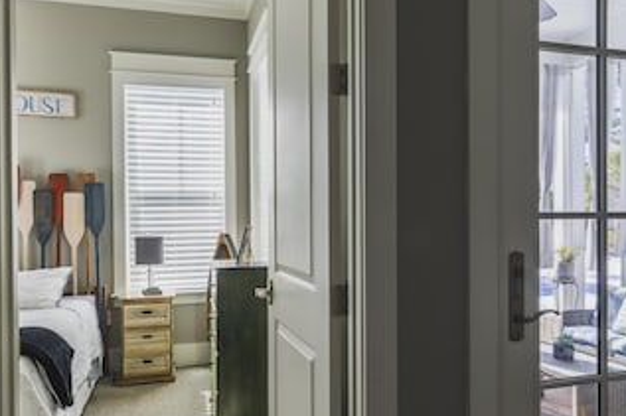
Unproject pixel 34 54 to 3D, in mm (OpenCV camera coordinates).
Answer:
(-2161, -1196, 4720)

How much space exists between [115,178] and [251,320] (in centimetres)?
226

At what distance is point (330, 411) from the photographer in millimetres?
1622

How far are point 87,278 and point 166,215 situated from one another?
79 cm

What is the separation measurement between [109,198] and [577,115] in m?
3.95

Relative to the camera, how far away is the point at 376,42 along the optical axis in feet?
4.83

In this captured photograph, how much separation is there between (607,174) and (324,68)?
904 millimetres

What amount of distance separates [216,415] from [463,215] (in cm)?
218

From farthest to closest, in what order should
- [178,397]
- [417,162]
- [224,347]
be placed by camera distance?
[178,397] → [224,347] → [417,162]

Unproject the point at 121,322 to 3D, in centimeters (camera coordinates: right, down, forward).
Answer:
(-145, 88, 449)

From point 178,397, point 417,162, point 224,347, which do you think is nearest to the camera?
point 417,162

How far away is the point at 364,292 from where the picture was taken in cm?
146

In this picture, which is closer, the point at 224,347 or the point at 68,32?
the point at 224,347

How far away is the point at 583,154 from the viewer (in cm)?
168

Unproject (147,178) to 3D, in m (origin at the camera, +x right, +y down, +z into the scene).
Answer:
(-1.35, -0.24, 4.88)

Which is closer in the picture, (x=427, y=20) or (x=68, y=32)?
(x=427, y=20)

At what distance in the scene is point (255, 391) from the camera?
3156 mm

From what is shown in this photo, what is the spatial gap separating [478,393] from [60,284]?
3.46m

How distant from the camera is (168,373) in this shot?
4457 millimetres

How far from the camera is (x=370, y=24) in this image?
1470 mm

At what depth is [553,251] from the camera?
64.9 inches

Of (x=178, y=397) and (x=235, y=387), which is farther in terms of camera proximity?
(x=178, y=397)

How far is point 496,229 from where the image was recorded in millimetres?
1553
